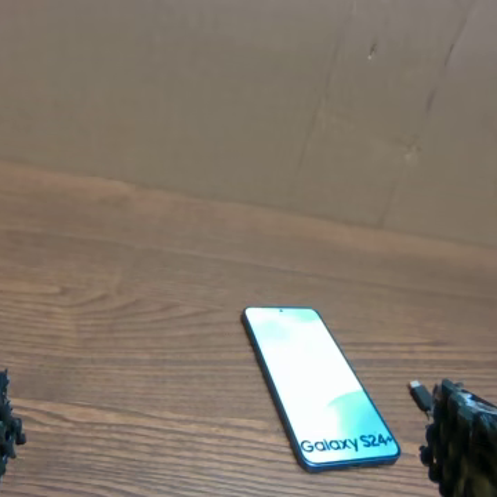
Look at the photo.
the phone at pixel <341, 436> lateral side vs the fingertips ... Right.
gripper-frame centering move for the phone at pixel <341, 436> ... 8.0 centimetres to the right; 17.5 centimetres down.
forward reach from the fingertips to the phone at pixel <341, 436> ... 14.6 centimetres.
